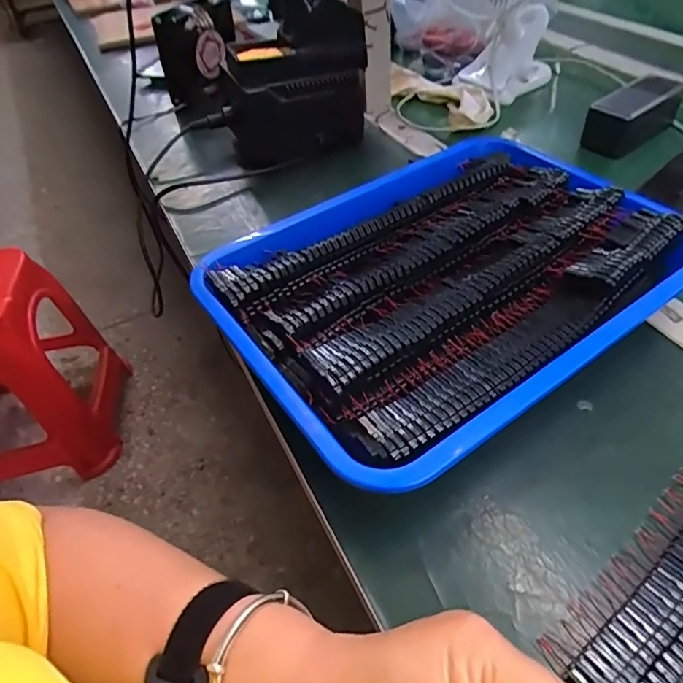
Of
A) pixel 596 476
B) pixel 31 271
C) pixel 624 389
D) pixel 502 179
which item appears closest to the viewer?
pixel 596 476

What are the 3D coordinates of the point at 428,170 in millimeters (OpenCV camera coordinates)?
(86, -170, 507)

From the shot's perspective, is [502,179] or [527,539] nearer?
[527,539]

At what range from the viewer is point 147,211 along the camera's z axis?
2.182 feet

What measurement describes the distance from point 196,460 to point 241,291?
96.1 centimetres

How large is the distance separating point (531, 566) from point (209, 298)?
0.277 meters

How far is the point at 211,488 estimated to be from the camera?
4.015ft

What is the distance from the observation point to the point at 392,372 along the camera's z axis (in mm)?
356

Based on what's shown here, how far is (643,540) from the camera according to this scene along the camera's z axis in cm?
28.9

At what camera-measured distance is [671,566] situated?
0.893 ft

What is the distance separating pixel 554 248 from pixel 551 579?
243 millimetres

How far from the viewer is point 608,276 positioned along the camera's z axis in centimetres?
36.5

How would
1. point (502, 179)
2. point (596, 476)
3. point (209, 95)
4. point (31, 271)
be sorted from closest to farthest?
point (596, 476) < point (502, 179) < point (209, 95) < point (31, 271)

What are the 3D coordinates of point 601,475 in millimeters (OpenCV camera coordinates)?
(165, 85, 326)

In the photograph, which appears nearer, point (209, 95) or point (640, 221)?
point (640, 221)

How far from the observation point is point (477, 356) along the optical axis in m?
0.354

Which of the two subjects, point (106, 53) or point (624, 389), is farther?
point (106, 53)

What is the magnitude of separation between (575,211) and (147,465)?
3.739 feet

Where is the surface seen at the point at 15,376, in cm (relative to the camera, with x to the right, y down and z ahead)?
(-69.3, 7.3, 111.8)

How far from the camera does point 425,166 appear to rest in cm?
50.4

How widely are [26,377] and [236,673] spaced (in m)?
1.120

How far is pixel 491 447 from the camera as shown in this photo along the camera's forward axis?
0.330 m

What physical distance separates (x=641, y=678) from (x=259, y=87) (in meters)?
0.576
